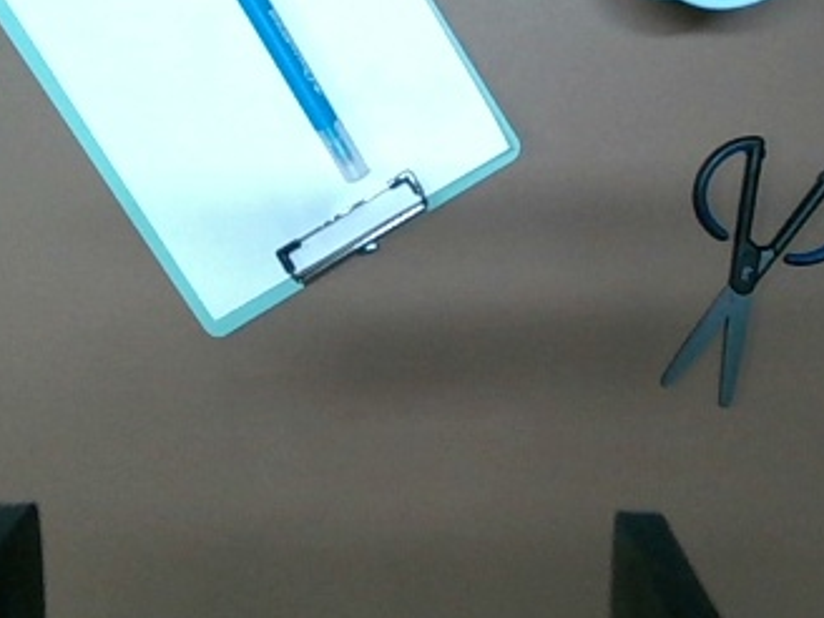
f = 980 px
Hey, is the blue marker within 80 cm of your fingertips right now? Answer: Yep
